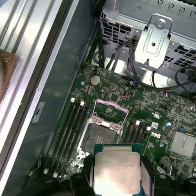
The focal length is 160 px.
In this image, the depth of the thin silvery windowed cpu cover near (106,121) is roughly 32.7 cm.
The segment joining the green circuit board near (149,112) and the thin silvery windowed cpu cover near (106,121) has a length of 9.0 cm.
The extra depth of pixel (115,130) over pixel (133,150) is 16.2 cm.
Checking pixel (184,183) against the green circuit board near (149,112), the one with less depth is pixel (184,183).
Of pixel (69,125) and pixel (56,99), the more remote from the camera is pixel (69,125).
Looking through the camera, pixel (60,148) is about 33.0 cm away.
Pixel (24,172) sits 26.5 cm from the camera.
